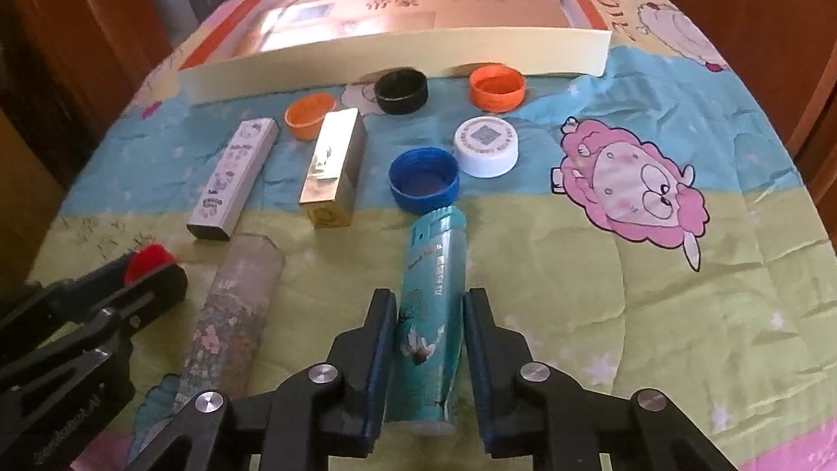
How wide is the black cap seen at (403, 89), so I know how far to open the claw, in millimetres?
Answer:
Roughly 30 millimetres
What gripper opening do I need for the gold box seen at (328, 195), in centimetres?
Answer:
Roughly 2.3 centimetres
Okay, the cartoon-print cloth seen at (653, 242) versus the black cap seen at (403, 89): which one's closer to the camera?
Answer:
The cartoon-print cloth
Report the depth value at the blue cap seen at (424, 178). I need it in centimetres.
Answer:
Roughly 16.7 centimetres
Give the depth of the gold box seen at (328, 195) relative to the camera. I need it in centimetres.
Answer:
Roughly 15.4 centimetres
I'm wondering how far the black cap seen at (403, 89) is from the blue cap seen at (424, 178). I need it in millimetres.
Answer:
Roughly 71 millimetres
